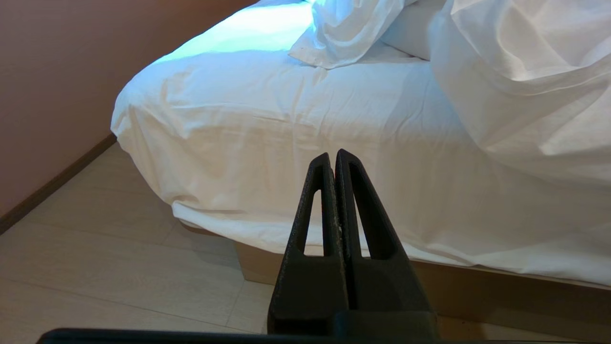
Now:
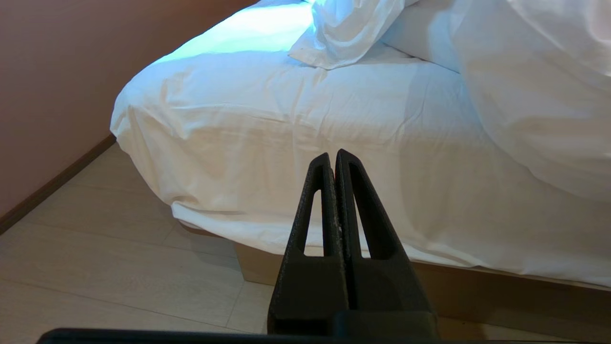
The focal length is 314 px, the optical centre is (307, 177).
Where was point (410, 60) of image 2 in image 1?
[410, 60]
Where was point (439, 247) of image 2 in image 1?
[439, 246]
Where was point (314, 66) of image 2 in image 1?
[314, 65]
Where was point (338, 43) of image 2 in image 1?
[338, 42]
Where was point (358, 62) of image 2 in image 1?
[358, 61]
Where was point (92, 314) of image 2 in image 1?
[92, 313]
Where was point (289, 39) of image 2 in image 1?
[289, 39]
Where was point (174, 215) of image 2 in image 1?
[175, 214]
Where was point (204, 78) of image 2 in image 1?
[204, 77]
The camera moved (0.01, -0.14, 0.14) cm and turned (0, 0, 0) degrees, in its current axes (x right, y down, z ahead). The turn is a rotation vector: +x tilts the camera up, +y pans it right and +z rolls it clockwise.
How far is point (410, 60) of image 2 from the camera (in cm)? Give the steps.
Same point in image 1: (410, 60)
Lens distortion: small
Without the rotation = (410, 60) rotated by (0, 0, 0) degrees = (410, 60)
Disparity in x = 410 − 410 = 0 px, too small to triangulate
Estimated depth ≈ 52.3 cm
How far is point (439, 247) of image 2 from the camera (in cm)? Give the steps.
Same point in image 1: (439, 246)
Lens distortion: small
Without the rotation = (439, 246) rotated by (0, 0, 0) degrees = (439, 246)
Disparity in y = 246 − 247 = -1 px, too small to triangulate
Estimated depth ≈ 50.2 cm
